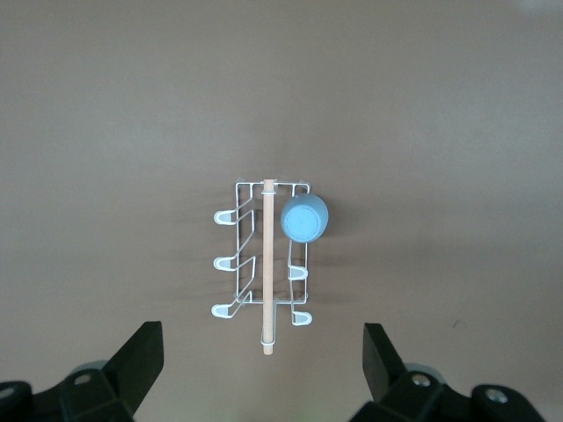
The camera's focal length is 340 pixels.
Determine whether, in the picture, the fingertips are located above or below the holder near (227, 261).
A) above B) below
B)
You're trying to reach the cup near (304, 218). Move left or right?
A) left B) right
B)
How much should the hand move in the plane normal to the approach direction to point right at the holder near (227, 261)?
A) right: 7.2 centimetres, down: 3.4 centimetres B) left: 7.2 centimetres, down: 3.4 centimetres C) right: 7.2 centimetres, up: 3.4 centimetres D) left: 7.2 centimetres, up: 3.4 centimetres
B)
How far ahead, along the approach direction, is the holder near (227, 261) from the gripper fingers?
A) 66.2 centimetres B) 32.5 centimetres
B)
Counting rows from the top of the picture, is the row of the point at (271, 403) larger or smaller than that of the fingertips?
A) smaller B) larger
B)
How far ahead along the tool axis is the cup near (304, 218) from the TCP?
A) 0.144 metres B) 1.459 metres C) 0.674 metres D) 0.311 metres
D)
